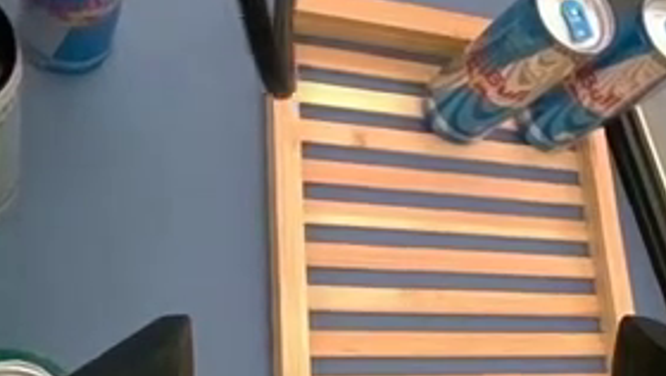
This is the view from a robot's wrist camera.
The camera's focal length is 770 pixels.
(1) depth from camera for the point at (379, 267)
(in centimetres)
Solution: 47.9 centimetres.
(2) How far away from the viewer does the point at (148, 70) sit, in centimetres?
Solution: 47.5 centimetres.
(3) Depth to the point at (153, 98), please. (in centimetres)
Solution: 46.9 centimetres.
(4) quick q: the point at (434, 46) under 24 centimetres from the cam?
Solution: No.
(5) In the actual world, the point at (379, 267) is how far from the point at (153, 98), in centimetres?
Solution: 17.2 centimetres.
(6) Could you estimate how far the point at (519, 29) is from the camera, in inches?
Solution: 17.1 inches.
